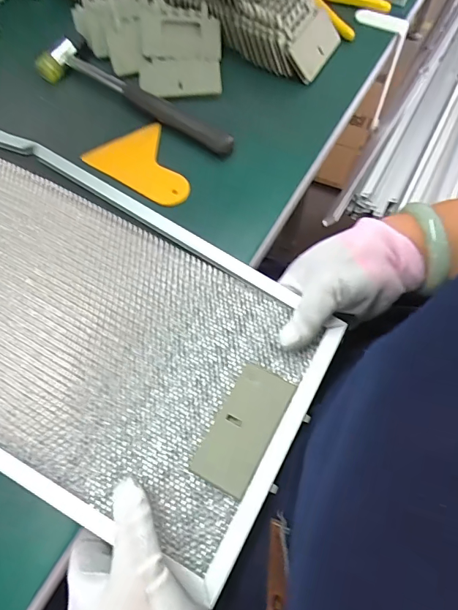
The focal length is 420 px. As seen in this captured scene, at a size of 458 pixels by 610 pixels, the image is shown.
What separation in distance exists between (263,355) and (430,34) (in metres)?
0.686

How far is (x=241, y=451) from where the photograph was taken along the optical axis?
28.9cm

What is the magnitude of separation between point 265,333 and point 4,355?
20.0 cm

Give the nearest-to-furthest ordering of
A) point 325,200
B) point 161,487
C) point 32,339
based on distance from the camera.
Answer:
point 161,487
point 32,339
point 325,200

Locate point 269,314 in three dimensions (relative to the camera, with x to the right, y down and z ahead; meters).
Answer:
(0.032, 0.008, 0.333)

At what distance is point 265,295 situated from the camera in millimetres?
337

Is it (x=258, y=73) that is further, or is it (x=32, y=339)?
(x=258, y=73)

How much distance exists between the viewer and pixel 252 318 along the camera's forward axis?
0.334 m

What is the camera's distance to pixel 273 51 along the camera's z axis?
0.442m

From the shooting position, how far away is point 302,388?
0.306 meters

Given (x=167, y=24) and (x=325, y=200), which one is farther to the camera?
(x=325, y=200)

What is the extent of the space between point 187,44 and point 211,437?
1.341 feet

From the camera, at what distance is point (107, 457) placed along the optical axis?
29.4 centimetres

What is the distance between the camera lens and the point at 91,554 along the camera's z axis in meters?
0.259

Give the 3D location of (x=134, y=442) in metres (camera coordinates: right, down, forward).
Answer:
(-0.066, 0.097, 0.298)

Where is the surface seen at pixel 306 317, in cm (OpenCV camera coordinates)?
(5.7, 0.9, 30.7)

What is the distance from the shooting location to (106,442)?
11.72 inches

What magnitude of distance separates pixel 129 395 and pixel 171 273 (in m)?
0.102

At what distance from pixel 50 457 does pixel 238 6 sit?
463mm

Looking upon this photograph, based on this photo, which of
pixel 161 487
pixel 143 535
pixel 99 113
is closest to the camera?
pixel 143 535

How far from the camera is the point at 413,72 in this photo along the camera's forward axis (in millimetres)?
675

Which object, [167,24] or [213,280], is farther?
[167,24]

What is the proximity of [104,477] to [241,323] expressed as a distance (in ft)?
0.481
